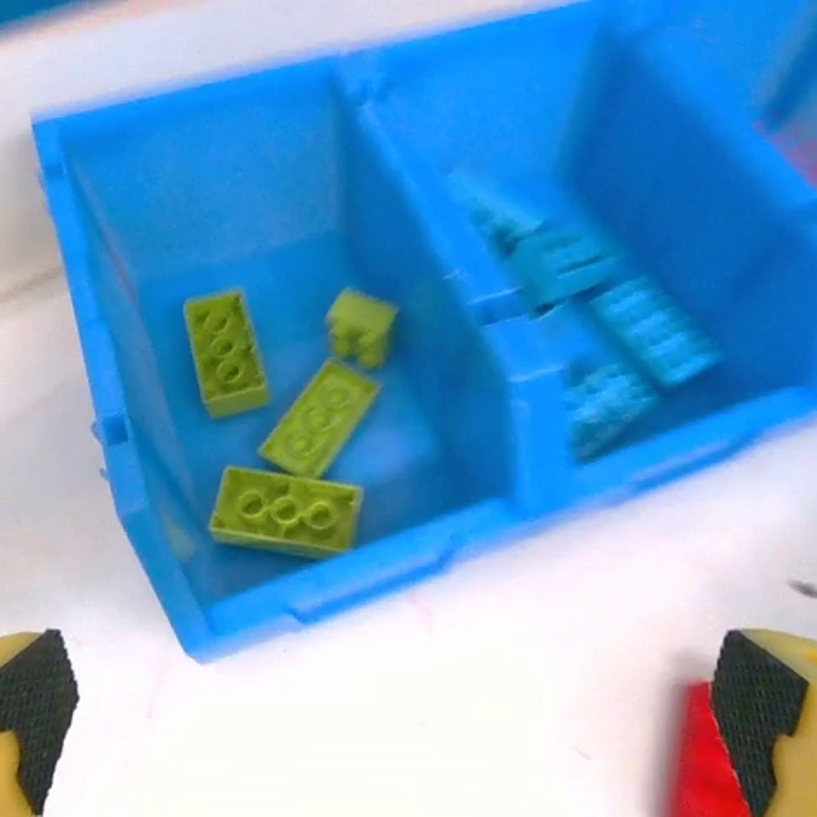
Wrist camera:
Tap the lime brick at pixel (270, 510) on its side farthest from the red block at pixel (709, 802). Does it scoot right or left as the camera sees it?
Right
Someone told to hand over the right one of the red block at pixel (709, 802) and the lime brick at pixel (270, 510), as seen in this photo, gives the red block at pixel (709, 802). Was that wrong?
No
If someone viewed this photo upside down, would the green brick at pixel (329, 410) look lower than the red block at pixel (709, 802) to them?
Yes
